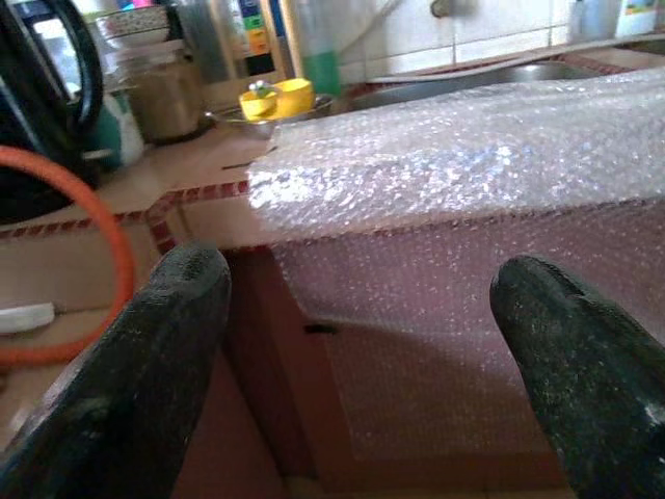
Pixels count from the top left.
Does pixel (294, 186) appear closer to the camera than pixel (122, 70) in this picture? (Y/N) Answer: Y.
Which one's nearer, pixel (293, 272) or pixel (376, 156)? Answer: pixel (376, 156)
Tell me the distance from the viewpoint to pixel (533, 138). Measure in inches. No need to be exact. Leave out the unit. Answer: 15
Is the gap between the camera and pixel (12, 105) smaller than 40 inches? (Y/N) Answer: Y.
